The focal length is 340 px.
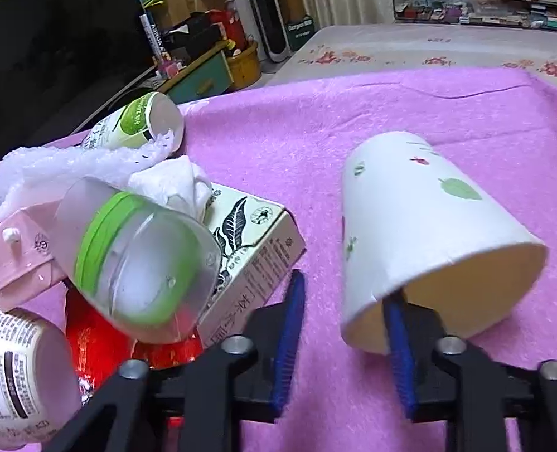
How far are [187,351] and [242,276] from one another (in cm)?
4.2

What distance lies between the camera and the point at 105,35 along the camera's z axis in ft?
4.937

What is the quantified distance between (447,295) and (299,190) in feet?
0.411

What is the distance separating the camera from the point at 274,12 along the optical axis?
2017mm

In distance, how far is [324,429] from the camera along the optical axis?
0.403ft

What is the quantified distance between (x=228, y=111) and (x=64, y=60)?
66.64 inches

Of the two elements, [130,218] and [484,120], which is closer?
[130,218]

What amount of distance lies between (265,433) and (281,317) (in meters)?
0.073

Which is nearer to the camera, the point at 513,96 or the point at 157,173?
the point at 157,173

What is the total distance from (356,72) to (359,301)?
1582 millimetres

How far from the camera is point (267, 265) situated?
6.42 inches

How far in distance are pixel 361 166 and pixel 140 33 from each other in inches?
81.01

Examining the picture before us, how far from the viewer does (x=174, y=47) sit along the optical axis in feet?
5.801

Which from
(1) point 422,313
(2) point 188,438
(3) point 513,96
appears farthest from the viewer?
(3) point 513,96

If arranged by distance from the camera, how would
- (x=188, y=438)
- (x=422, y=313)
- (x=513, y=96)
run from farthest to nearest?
1. (x=513, y=96)
2. (x=422, y=313)
3. (x=188, y=438)

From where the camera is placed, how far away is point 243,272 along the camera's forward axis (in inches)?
5.95

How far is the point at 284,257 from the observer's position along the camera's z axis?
6.81 inches

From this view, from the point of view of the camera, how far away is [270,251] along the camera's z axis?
163mm

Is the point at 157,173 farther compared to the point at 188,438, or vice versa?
the point at 157,173

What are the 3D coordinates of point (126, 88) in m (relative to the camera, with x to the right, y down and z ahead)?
(-0.898, -0.747, 1.715)

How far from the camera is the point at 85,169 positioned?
16.1cm

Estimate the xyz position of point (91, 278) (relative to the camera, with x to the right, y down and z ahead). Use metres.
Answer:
(-0.072, 0.021, 0.115)

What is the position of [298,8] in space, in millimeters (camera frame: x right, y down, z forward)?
(93, -1701, 2319)
